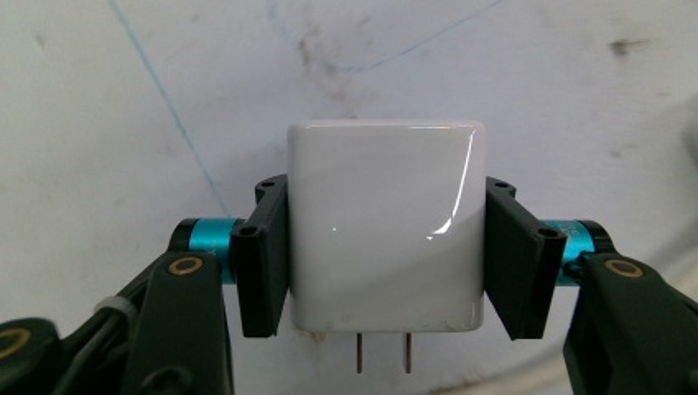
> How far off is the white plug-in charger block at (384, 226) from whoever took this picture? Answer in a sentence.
The white plug-in charger block at (384, 226) appears at a camera distance of 2.8 inches.
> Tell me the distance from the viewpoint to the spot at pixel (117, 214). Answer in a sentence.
The photo places the spot at pixel (117, 214) at a depth of 5.4 inches.
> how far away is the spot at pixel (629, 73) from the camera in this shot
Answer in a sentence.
In camera coordinates, the spot at pixel (629, 73) has a depth of 5.6 inches.
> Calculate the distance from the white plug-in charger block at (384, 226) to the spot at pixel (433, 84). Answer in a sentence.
The white plug-in charger block at (384, 226) and the spot at pixel (433, 84) sit about 3.6 inches from each other.
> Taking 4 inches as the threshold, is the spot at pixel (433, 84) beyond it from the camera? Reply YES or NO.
YES
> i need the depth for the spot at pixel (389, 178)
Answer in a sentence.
The spot at pixel (389, 178) sits 2.8 inches from the camera.
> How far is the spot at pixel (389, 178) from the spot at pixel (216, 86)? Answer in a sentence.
The segment joining the spot at pixel (389, 178) and the spot at pixel (216, 86) has a length of 3.9 inches.
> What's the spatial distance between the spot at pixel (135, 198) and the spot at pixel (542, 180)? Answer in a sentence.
A string stretched from the spot at pixel (135, 198) to the spot at pixel (542, 180) would measure 6.3 inches.
